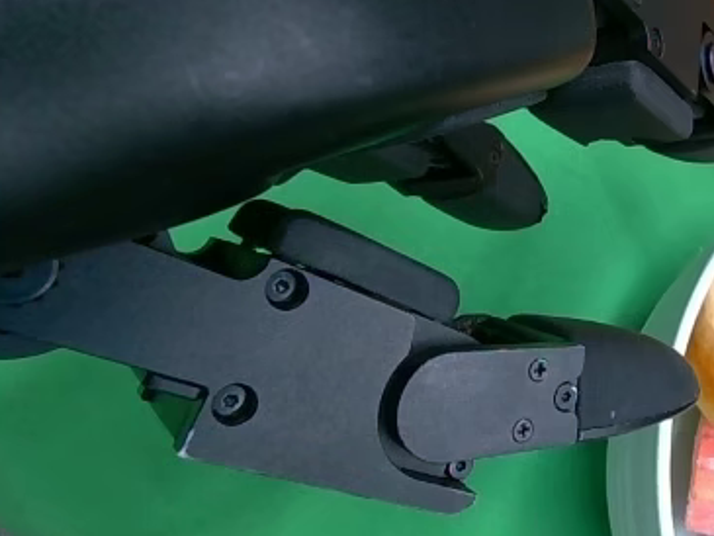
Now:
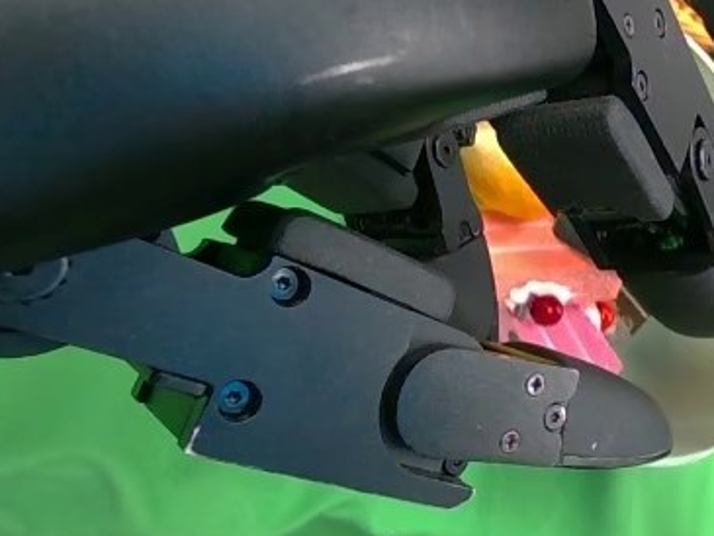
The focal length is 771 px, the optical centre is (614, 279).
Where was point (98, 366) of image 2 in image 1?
hidden
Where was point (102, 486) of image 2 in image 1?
out of view
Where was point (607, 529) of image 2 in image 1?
out of view
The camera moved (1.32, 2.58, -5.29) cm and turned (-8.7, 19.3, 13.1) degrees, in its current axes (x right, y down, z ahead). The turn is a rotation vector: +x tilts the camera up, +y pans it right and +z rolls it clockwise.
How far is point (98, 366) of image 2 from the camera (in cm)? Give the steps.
Same point in image 1: hidden, so can't triangulate
Depth by eye ≈ 25.8 cm
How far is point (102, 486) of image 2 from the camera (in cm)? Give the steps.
Same point in image 1: out of view, so can't triangulate
Depth by eye ≈ 25.2 cm
